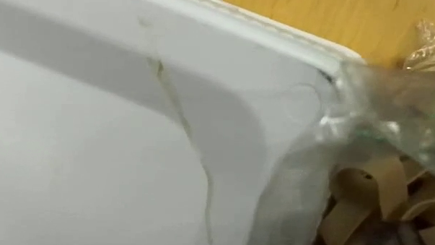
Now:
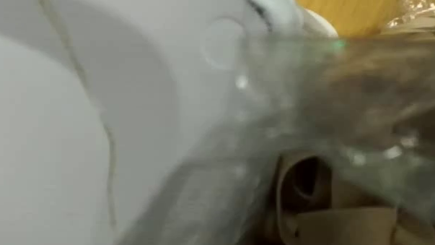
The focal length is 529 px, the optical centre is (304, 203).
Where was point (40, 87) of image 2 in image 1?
[154, 138]
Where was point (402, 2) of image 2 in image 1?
[421, 36]
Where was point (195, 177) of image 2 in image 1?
[277, 204]
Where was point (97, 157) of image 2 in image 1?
[199, 190]
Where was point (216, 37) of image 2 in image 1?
[294, 98]
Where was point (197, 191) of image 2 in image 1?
[279, 215]
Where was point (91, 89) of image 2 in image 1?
[195, 138]
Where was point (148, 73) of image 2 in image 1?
[240, 125]
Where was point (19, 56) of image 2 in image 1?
[137, 114]
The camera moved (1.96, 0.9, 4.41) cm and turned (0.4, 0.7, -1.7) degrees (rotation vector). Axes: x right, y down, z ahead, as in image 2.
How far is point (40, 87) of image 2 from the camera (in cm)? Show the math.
Match in image 1: (154, 138)
Lens distortion: small
Without the rotation = (154, 138) rotated by (-0.4, -0.7, 1.7) degrees = (149, 137)
Shift in x = 149 − 40 = 109 px
Pixels from centre = 149 − 304 = -155 px
Depth = (focal length × move right − pixels from centre × move ahead) / shift = (529 × 1.96 − (-155) × 4.41) / 109 = (1036.84 − (-683.55)) / 109 = 1720.39 / 109 = 15.8 cm
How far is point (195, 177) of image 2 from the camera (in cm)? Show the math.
Match in image 1: (277, 204)
Lens distortion: small
Without the rotation = (277, 204) rotated by (-0.4, -0.7, 1.7) degrees = (270, 207)
Shift in x = 270 − 195 = 75 px
Pixels from centre = 270 − 304 = -34 px
Depth = (focal length × move right − pixels from centre × move ahead) / shift = (529 × 1.96 − (-34) × 4.41) / 75 = (1036.84 − (-149.94)) / 75 = 1186.78 / 75 = 15.8 cm
